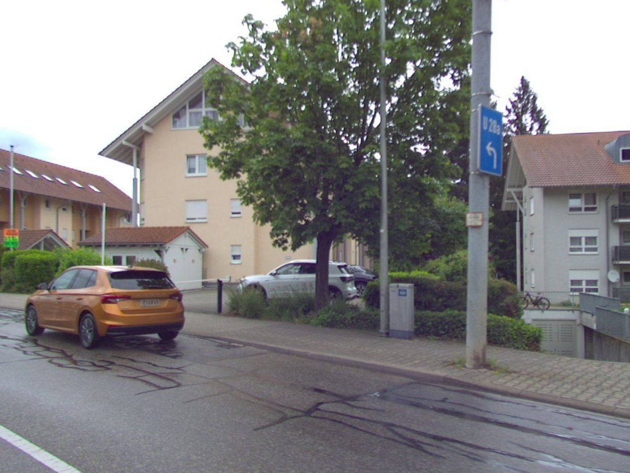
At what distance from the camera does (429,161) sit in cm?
1195

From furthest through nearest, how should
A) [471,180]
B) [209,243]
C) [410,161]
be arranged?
[209,243] > [410,161] > [471,180]

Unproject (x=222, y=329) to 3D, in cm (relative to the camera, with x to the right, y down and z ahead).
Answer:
(-212, 208, 1174)

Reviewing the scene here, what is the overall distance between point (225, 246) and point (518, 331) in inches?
940

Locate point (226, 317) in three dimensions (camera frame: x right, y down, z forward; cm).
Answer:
(-235, 210, 1364)

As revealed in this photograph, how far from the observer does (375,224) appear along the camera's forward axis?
35.4 ft

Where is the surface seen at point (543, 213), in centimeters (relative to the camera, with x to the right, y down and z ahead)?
(1611, -156, 3532)

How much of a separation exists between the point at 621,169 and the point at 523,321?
104ft

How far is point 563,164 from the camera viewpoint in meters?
36.6

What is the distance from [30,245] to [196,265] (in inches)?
408

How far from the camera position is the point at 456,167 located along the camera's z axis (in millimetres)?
11433

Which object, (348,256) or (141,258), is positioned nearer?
(141,258)

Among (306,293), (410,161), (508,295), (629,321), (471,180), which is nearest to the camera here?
(471,180)

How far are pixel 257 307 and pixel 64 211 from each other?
47965 millimetres

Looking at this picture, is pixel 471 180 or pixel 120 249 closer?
pixel 471 180

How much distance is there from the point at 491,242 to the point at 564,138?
38539mm

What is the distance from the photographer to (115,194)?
221 feet

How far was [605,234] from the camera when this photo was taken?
112ft

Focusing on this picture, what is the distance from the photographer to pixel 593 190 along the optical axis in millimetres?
34599

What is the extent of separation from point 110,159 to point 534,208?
30.3 metres

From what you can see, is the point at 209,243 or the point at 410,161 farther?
the point at 209,243

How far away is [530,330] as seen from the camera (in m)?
8.87

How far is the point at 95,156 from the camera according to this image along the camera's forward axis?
3174 centimetres
